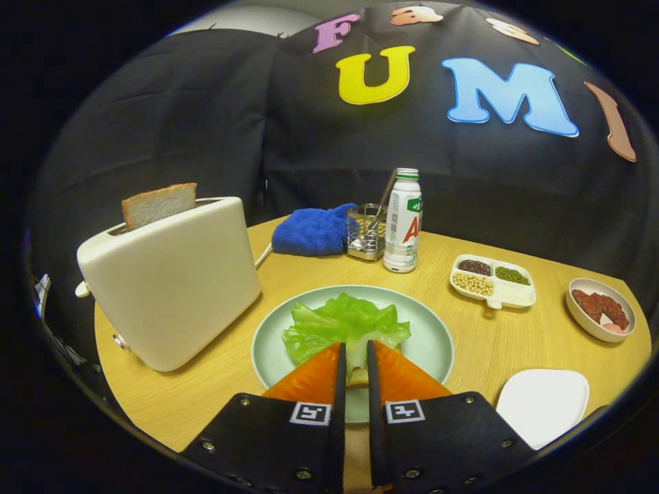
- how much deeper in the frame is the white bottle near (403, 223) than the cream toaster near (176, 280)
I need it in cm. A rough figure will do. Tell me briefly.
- About 17 centimeters.
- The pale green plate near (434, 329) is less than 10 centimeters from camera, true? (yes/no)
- no
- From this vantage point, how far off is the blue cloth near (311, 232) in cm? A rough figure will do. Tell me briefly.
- Looks like 47 centimeters.
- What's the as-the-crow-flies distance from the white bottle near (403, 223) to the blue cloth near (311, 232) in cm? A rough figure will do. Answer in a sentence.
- They're about 20 centimeters apart.
